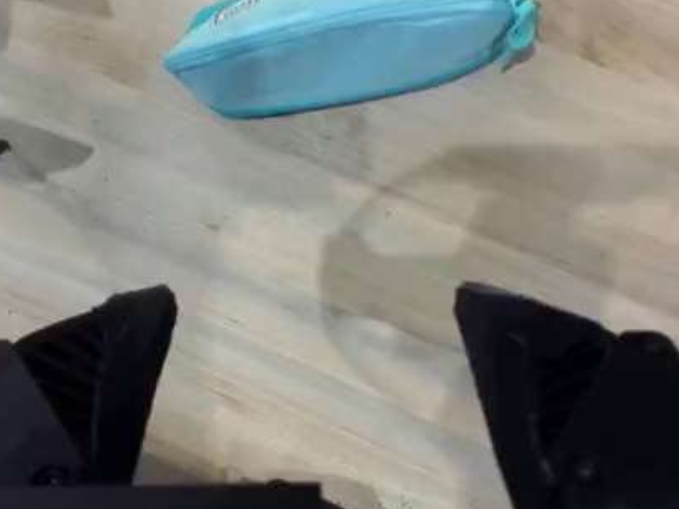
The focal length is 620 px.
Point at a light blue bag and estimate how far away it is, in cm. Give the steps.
Position in the image: (350, 34)
Endpoints: (165, 65), (533, 1)
Apparent size = √((533 − 165)² + (65 − 1)²) = 374 px
Physical size ≈ 22.2 cm
Depth = focal length × physical size / apparent size = 620 × 22.2 / 374 = 36.8 cm
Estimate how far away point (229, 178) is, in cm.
46.9
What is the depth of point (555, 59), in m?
0.42
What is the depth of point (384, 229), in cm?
45.5
